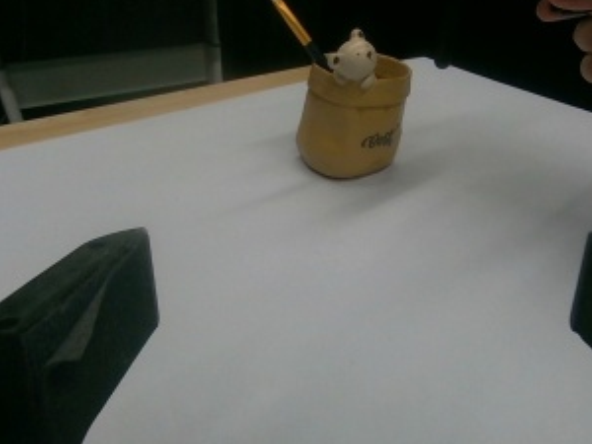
the point at x=403, y=375 camera distance: 7.7 inches
distance the point at x=150, y=204 to the tan sack-shaped pot at x=354, y=119: 6.0 inches
measured depth of the pencil at x=295, y=26: 11.6 inches
further back: the tan sack-shaped pot at x=354, y=119 or the point at x=30, y=295: the tan sack-shaped pot at x=354, y=119
viewer distance to the point at x=150, y=204: 11.7 inches
estimated depth of the point at x=318, y=342: 8.2 inches
more remote of the point at x=154, y=194 and the point at x=293, y=54: the point at x=293, y=54
camera depth of the point at x=147, y=74: 65.3 inches
